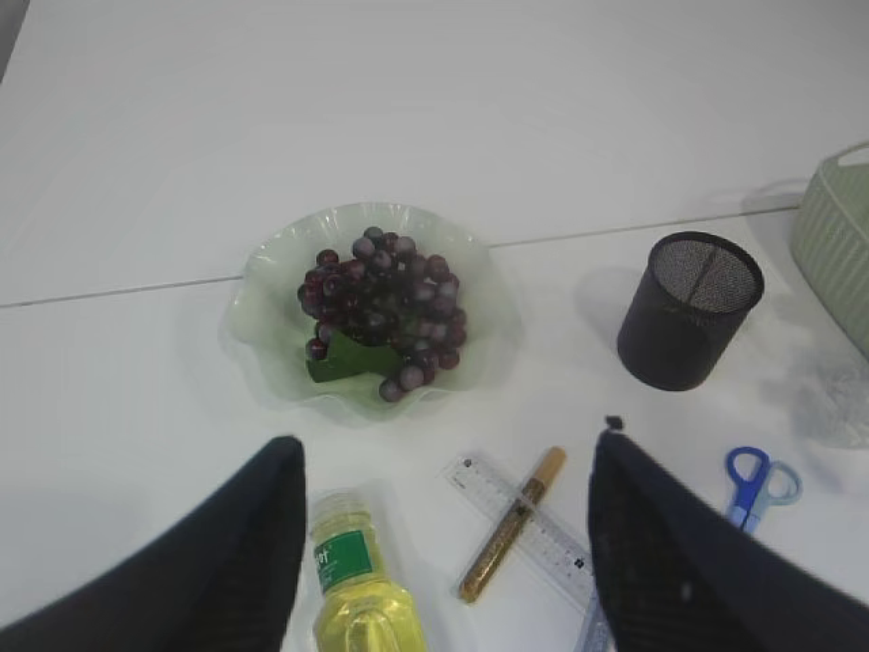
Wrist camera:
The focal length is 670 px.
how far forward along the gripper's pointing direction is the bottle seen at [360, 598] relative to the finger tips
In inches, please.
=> ~7.9 inches
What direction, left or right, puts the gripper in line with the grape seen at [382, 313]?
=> Left
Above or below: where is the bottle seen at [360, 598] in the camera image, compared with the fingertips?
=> Below
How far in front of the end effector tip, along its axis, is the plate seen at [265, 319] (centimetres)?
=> ~39.3 centimetres
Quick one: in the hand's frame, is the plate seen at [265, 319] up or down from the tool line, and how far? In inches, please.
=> Down by 5.2 inches
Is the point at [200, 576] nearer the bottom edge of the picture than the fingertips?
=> Yes
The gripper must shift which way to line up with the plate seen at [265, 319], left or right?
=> Left
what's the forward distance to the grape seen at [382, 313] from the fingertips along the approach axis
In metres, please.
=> ~0.387 metres
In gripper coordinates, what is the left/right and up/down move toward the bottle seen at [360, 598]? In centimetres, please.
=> Left by 4.7 centimetres, down by 22.7 centimetres
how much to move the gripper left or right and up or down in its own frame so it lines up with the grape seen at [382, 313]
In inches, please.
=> Left by 1.9 inches, down by 4.8 inches
